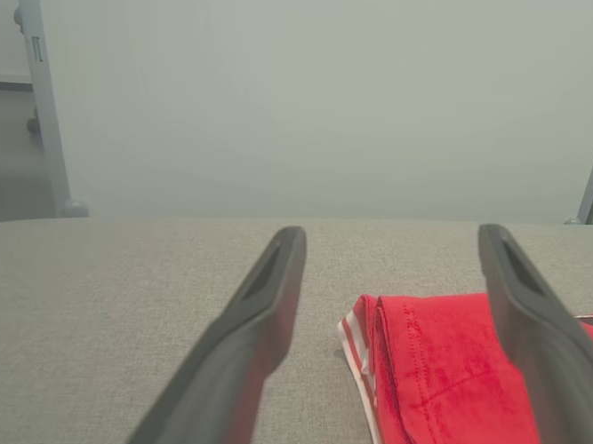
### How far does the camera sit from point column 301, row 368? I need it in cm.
28.5 cm

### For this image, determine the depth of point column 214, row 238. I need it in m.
0.452 m

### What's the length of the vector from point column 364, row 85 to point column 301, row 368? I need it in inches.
22.0 in

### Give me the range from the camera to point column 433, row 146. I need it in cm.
76.4 cm

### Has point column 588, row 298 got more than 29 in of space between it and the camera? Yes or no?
no

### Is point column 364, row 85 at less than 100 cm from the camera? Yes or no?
yes

